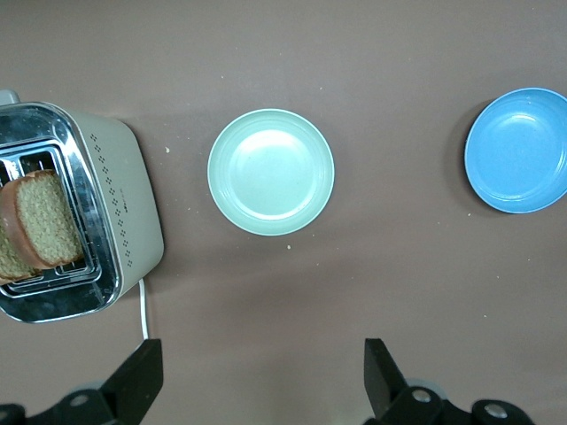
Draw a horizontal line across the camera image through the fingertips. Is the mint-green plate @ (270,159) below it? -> No.
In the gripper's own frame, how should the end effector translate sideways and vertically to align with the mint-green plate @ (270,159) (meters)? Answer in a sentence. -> Aligning the claw with the mint-green plate @ (270,159) in the tool frame takes 0.016 m to the left and 0.118 m up.
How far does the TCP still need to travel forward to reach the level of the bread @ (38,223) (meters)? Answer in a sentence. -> The approach-axis offset between the TCP and the bread @ (38,223) is 0.200 m.
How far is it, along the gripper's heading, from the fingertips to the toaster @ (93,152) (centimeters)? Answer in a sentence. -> Along the gripper's pointing direction, the toaster @ (93,152) lies ahead of the fingertips by 24.3 cm.
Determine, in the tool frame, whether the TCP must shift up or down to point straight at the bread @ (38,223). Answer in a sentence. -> For pointing at the bread @ (38,223), the required vertical shift in the gripper's own frame is up.
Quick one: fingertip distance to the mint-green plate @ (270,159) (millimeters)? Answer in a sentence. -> The mint-green plate @ (270,159) lies roughly 418 mm from the fingertips.
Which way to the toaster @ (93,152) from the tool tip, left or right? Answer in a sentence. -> Horizontally, the toaster @ (93,152) is offset from the gripper to the left.
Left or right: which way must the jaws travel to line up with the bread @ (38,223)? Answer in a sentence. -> Horizontally, the bread @ (38,223) is offset from the gripper to the left.
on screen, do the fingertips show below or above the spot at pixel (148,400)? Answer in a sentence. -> The fingertips appear above the spot at pixel (148,400) in the frame.
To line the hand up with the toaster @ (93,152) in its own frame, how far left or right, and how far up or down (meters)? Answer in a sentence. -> In the gripper frame, pointing the fingers straight at the toaster @ (93,152) calls for a shift of 0.214 m to the left and 0.115 m up.
